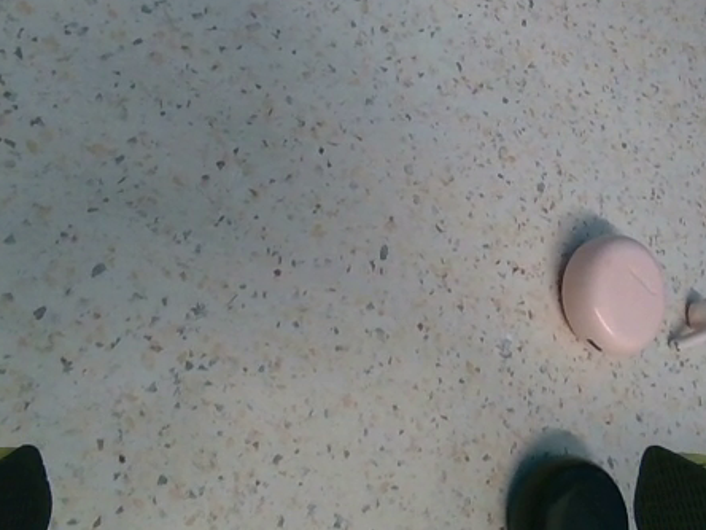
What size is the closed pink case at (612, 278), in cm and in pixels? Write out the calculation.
True span ≈ 4.7 cm
Endpoints: (612, 234), (612, 352)
Apparent span = 352 - 234 = 118 px
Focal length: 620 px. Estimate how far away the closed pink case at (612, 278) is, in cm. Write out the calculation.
Distance from the camera = focal length × true span / apparent span = 620 × 4.7 / 118 = 24.7 cm
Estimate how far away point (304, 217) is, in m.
0.206
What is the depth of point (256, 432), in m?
0.188
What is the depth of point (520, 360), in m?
0.241
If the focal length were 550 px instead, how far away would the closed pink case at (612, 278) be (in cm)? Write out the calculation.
Distance from the camera = focal length × true span / apparent span = 550 × 4.7 / 118 = 21.9 cm
